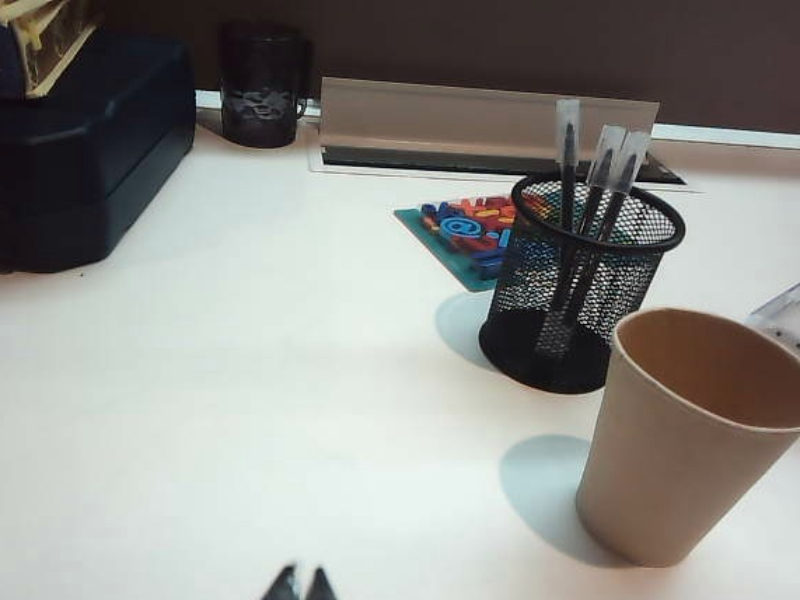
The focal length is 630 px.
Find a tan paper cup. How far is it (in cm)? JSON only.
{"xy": [694, 431], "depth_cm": 22.3}
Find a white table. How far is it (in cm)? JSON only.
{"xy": [255, 422], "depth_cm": 32.2}
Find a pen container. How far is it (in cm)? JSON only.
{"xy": [580, 289], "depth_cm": 32.8}
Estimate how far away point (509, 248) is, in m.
0.36
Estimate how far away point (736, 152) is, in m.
0.77
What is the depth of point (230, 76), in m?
0.60
